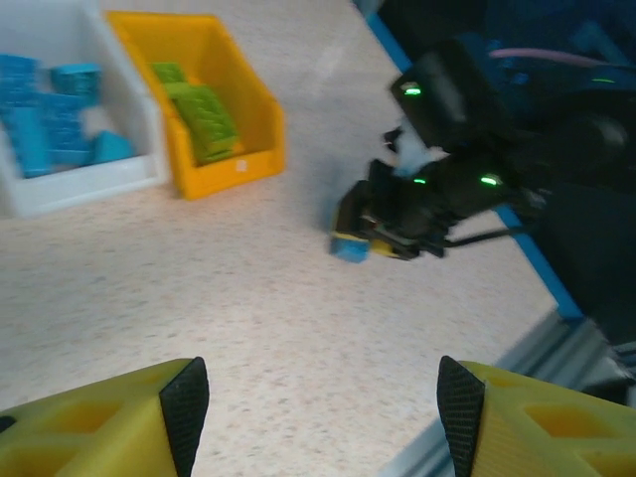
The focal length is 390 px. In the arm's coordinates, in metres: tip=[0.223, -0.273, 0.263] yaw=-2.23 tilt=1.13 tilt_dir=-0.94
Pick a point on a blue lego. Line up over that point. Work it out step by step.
Blue lego: pixel (78, 79)
Spot straight below the gripper: (152, 449)
Error right in the picture ≈ -0.139 m
Error up in the picture ≈ 0.282 m
Picture right, in the arm's axes = (cos(yaw), sin(yaw)) = (cos(-2.23), sin(-2.23)) = (-0.612, -0.790)
Picture up, in the arm's axes = (-sin(yaw), cos(yaw)) = (0.790, -0.612)
Move = error right × picture right + error up × picture up = -0.139 × (-0.612, -0.790) + 0.282 × (0.790, -0.612) = (0.308, -0.063) m
Goal = tip + move = (0.223, -0.273) + (0.308, -0.063) = (0.531, -0.336) m
Length of the move = √(0.308² + (-0.063)²) = 0.314 m
Lined up before moving (within 0.02 m)? 0.314 ≥ 0.02, so no
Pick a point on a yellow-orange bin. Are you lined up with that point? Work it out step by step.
Yellow-orange bin: pixel (195, 42)
Spot straight below the gripper: (152, 449)
Error right in the picture ≈ -0.057 m (measured parallel to the ground, though from here the point appears right of the landing spot)
Error up in the picture ≈ 0.385 m
Picture right, in the arm's axes = (cos(yaw), sin(yaw)) = (cos(-2.23), sin(-2.23)) = (-0.612, -0.790)
Picture up, in the arm's axes = (-sin(yaw), cos(yaw)) = (0.790, -0.612)
Move = error right × picture right + error up × picture up = -0.057 × (-0.612, -0.790) + 0.385 × (0.790, -0.612) = (0.339, -0.191) m
Goal = tip + move = (0.223, -0.273) + (0.339, -0.191) = (0.562, -0.464) m
Length of the move = √(0.339² + (-0.191)²) = 0.389 m
Lined up (within 0.02 m)? 0.389 ≥ 0.02, so no
